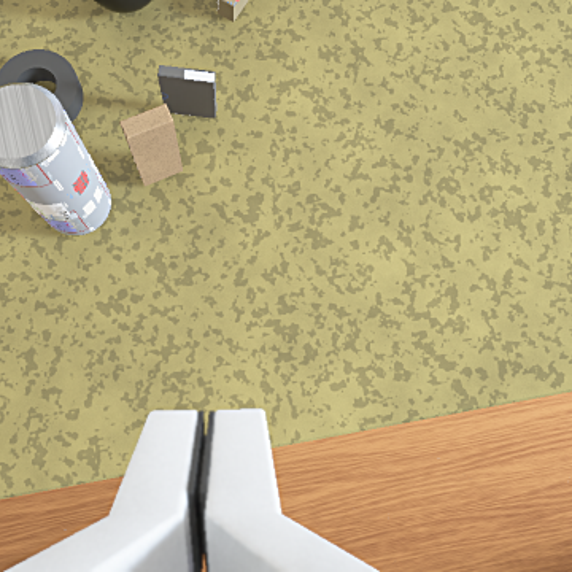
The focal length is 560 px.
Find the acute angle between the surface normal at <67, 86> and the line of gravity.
1 degree

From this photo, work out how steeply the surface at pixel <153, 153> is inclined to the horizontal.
90 degrees

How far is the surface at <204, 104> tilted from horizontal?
90 degrees

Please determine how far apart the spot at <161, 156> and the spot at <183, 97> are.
0.06 m

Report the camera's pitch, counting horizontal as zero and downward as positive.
77 degrees

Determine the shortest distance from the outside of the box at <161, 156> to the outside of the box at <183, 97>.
0.04 m

